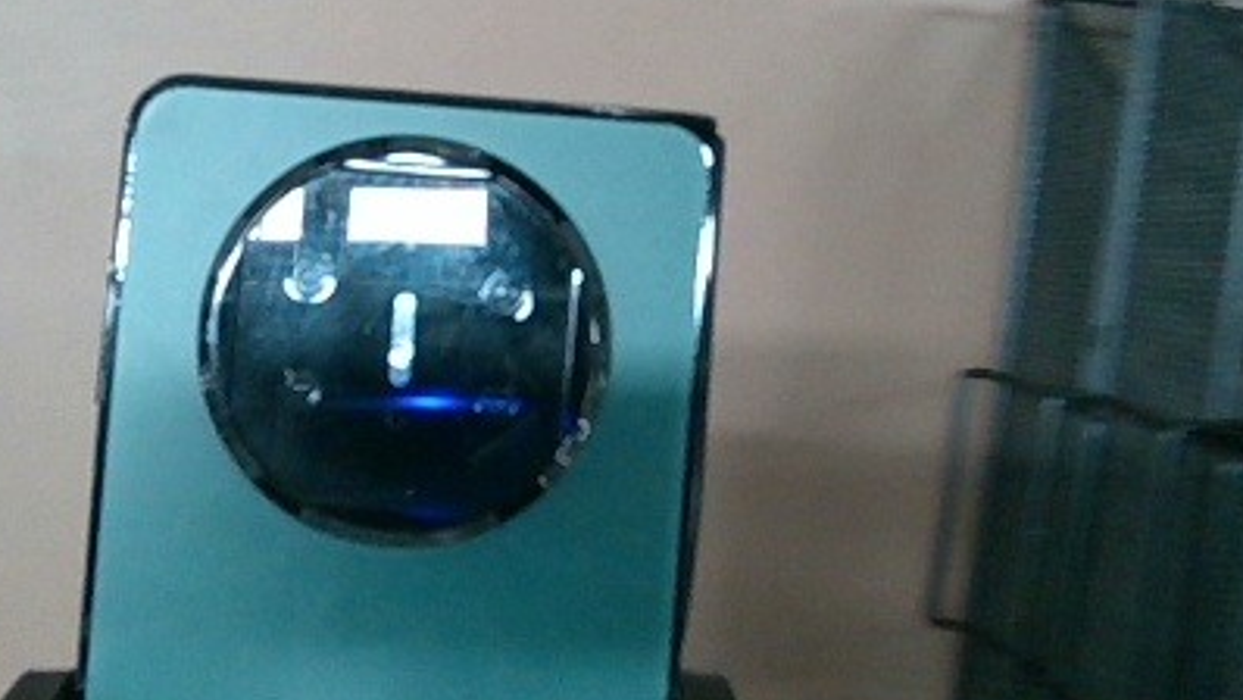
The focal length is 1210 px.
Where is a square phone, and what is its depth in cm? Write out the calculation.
Location: (407, 323)
Edges: (92, 549), (683, 595)
Span in pixels = sqrt((683 - 92)**2 + (595 - 549)**2) = 593 px
True span ~ 6.8 cm
Depth = focal length * true span / span in pixels = 1210 * 6.8 / 593 = 13.9 cm
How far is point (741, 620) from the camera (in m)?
0.422
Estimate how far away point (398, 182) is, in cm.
13.9
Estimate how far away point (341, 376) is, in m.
0.138
